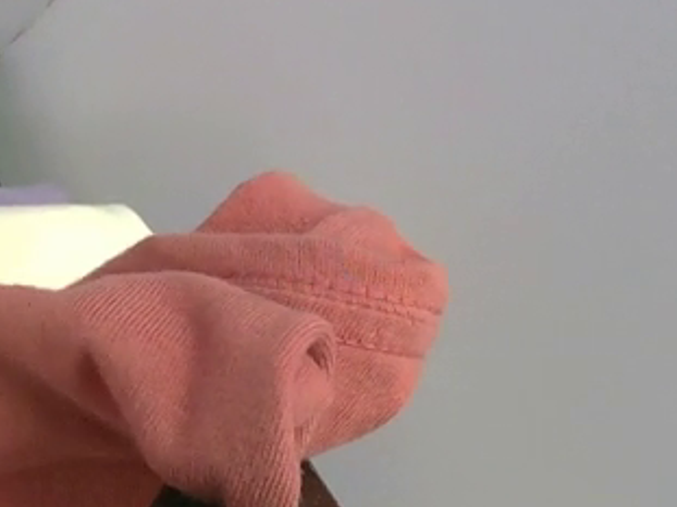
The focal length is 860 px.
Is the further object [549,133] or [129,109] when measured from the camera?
[129,109]

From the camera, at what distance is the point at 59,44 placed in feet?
1.14

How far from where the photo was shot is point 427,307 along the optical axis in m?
0.14

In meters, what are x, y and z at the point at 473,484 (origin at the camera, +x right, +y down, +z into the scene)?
(0.046, 0.079, 0.291)

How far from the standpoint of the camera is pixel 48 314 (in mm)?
119

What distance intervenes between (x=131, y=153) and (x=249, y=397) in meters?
0.25

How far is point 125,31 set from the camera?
33.2 cm

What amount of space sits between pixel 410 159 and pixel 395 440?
9.8cm

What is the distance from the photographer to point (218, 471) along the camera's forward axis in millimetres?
104

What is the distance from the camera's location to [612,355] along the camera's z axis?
26.2cm

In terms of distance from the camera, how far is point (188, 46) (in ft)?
1.05

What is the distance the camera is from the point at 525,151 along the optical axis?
0.870 ft

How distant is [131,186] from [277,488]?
25.7 cm

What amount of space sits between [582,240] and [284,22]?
0.12 meters

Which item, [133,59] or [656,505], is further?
[133,59]

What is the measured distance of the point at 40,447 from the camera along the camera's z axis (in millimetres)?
136

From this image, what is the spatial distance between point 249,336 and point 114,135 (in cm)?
24.6

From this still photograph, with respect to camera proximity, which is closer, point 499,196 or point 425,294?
point 425,294

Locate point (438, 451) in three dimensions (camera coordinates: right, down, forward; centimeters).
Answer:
(3.5, 6.9, 29.6)

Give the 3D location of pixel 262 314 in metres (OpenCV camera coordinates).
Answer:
(-0.011, 0.009, 0.121)

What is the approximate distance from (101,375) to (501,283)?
181 millimetres

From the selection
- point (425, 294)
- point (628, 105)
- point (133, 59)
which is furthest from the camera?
point (133, 59)

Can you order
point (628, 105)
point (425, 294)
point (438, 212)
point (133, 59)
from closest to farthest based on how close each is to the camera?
point (425, 294), point (628, 105), point (438, 212), point (133, 59)
